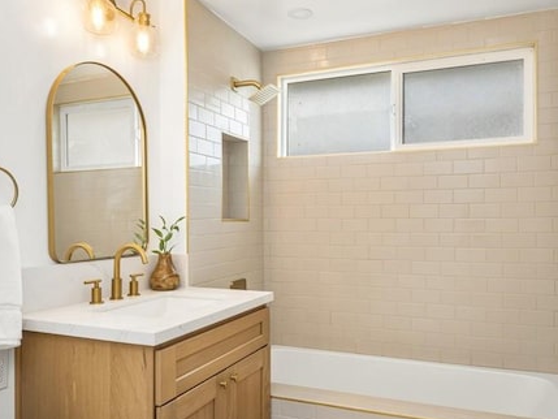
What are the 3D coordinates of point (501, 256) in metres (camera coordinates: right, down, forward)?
(1.29, 0.28, 2.65)

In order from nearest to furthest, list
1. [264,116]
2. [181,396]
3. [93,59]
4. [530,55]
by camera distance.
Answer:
[181,396] < [93,59] < [530,55] < [264,116]

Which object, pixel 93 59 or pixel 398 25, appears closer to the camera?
pixel 93 59

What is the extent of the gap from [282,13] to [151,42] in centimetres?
80

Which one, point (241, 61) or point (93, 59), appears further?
point (241, 61)

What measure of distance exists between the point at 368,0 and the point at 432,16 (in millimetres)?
454

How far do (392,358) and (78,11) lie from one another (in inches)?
98.5

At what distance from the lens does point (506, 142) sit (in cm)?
268

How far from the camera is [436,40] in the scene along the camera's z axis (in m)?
2.82

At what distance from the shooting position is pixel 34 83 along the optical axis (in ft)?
5.76

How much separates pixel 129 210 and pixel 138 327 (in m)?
0.92

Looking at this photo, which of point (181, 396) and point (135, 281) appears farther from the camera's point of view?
point (135, 281)

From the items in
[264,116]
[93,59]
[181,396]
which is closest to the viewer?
[181,396]

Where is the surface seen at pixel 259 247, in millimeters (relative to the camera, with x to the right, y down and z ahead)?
(-132, 265, 3152)

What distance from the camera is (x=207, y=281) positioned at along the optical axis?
253 cm

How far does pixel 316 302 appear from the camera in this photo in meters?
3.07

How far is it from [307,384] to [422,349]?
0.77 meters

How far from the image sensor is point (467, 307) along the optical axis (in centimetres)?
271

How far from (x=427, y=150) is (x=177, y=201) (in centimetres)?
151

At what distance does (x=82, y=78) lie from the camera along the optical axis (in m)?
1.96

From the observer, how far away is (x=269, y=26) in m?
2.83

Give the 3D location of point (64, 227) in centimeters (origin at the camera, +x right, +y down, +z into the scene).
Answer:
(-85, 7, 185)

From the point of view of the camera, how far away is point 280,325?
124 inches
